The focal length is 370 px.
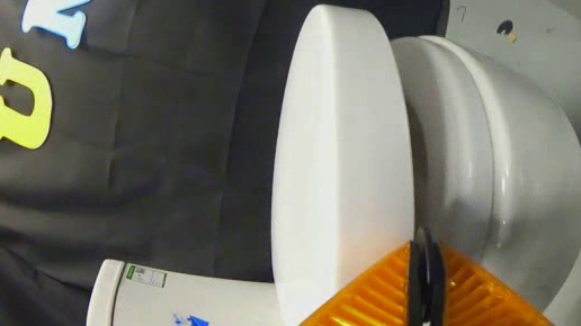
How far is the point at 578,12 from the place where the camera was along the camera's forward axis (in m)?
0.355

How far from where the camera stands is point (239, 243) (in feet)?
3.592

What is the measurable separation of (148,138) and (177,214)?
0.828 ft

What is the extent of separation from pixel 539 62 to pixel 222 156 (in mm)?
842

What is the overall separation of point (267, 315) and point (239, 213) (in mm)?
581

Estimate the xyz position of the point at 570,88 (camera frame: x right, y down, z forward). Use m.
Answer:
(0.471, -0.135, 0.484)

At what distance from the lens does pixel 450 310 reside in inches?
3.82

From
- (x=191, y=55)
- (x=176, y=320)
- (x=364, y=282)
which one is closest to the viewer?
(x=364, y=282)

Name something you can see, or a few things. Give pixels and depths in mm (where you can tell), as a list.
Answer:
- white plastic toilet lid (339, 156)
- white toilet seat (431, 123)
- black cloth wall (175, 123): 1005 mm
- glossy white ceramic bowl (527, 166)

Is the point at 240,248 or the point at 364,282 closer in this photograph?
the point at 364,282

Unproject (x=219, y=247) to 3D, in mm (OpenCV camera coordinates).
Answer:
(-233, 294, 1092)

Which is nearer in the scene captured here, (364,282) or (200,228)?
(364,282)

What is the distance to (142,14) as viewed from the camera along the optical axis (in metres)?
0.918

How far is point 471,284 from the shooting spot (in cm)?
10.7

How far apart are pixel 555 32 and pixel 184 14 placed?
0.929 m

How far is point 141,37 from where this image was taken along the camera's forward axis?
36.85 inches

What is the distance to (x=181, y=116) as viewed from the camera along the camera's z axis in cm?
100.3

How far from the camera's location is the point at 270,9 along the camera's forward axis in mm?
955
